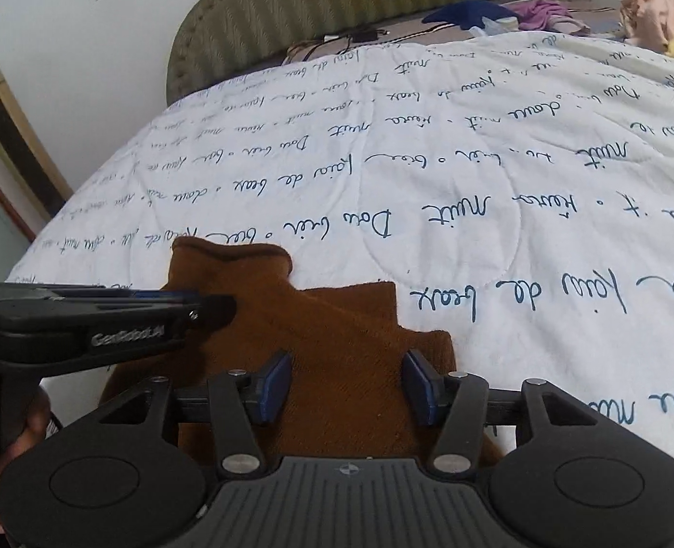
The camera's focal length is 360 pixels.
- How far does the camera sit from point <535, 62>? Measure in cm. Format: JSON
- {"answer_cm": 31.7}
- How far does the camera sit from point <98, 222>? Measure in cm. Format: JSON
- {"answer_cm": 36.5}
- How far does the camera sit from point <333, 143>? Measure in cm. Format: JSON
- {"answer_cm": 31.2}
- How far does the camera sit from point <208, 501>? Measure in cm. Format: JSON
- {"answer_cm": 4.8}
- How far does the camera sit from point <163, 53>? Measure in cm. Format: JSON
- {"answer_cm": 87.2}
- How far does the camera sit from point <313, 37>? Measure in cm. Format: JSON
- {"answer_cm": 97.9}
